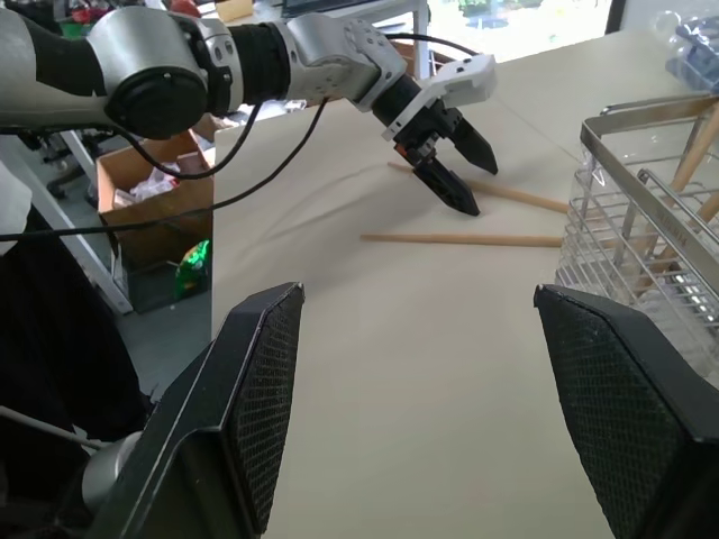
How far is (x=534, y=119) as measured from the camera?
1.769 ft

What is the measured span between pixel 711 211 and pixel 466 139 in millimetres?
238

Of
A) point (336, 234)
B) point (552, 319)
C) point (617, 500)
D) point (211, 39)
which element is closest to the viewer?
point (617, 500)

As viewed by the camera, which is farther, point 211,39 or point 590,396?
point 211,39

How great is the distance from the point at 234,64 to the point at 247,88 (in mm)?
21

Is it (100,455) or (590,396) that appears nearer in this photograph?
(590,396)

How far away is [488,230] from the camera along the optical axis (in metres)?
0.408

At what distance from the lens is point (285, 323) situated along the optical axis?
86 mm

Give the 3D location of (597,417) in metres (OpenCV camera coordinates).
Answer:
(0.041, 0.025, 0.073)

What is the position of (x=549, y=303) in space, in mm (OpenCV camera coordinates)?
(42, 7, 95)

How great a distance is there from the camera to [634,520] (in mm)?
63

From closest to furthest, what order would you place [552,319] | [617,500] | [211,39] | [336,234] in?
[617,500] → [552,319] → [211,39] → [336,234]

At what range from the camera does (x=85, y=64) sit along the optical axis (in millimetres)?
276

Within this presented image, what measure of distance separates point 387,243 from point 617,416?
353 millimetres

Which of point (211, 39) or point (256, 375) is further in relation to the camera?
point (211, 39)

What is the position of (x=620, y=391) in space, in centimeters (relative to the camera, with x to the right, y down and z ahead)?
(4.1, 1.9, 6.7)

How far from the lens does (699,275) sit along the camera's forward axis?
0.572ft

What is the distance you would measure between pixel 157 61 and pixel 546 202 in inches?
13.63

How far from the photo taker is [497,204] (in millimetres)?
434

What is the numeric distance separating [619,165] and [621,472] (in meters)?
0.199

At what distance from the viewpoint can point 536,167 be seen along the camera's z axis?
1.535 ft

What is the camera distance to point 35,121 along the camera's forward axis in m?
0.278
